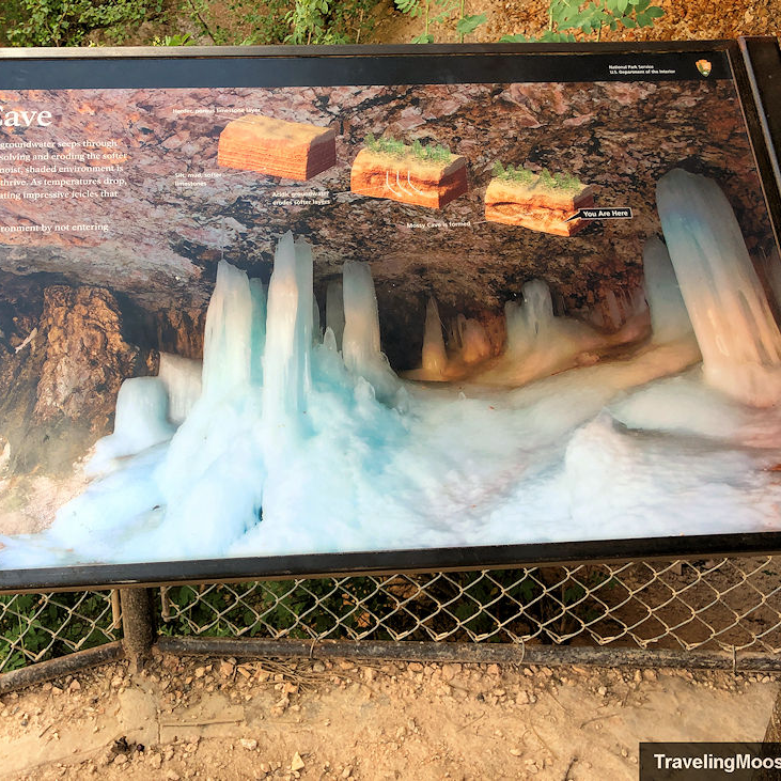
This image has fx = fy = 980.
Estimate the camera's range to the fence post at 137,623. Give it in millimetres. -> 1378 millimetres
